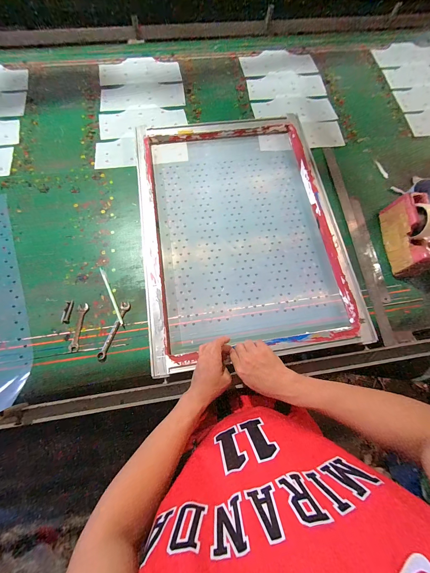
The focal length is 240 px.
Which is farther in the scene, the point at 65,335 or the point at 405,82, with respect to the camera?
the point at 405,82

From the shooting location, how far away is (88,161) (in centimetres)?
71.6

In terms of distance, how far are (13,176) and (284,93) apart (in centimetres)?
91.3

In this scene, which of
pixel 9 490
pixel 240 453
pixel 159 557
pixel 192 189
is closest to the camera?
pixel 159 557

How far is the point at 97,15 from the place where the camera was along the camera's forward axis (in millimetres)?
839

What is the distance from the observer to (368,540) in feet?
0.667

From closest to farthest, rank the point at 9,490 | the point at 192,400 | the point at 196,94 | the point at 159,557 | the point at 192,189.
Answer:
the point at 159,557, the point at 192,400, the point at 192,189, the point at 196,94, the point at 9,490

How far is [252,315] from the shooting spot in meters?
0.595

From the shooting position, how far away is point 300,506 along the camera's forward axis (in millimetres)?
242

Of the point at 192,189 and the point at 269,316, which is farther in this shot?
the point at 192,189

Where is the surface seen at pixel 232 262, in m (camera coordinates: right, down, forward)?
(0.047, -0.066, 0.640)

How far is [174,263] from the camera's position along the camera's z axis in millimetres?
634

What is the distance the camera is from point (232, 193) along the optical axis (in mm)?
707

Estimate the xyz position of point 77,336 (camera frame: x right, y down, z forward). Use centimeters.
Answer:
(-33.0, 11.9, 56.7)

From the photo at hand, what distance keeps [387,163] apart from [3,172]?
1.168 meters

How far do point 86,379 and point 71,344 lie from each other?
0.088 meters

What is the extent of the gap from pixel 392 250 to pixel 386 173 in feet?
0.901

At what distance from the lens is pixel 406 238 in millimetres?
599

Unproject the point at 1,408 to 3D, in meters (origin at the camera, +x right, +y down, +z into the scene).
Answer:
(-0.418, 0.238, 0.462)

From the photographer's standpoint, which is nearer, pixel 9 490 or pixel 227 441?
pixel 227 441

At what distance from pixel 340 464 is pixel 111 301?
54.5 centimetres

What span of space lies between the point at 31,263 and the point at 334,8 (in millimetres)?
1389

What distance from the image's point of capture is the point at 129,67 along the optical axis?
2.735 ft
